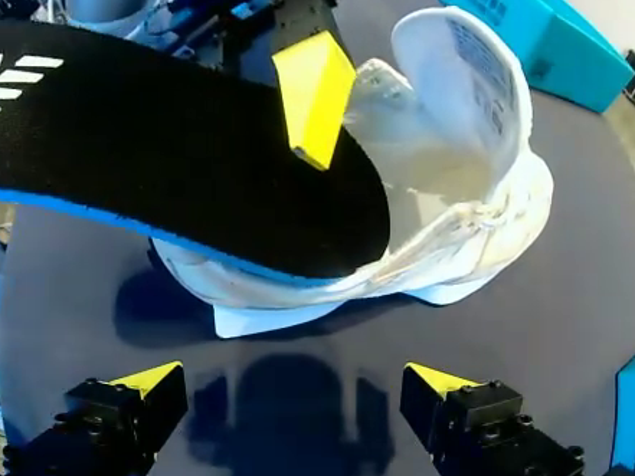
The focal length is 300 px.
How far into the scene is the spot at column 542, row 368, counting from the camera? (in inches) Format: JSON
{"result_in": 7}
Are the camera and the spot at column 481, row 399 more than 6.2 in apart? Format: JSON
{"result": false}
camera-to-spot at column 552, row 272 minus camera-to-spot at column 267, row 399? (in inches) Format: JSON
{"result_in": 2}
Does the spot at column 202, row 39 lie beyond 3 in of the camera? Format: JSON
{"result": true}
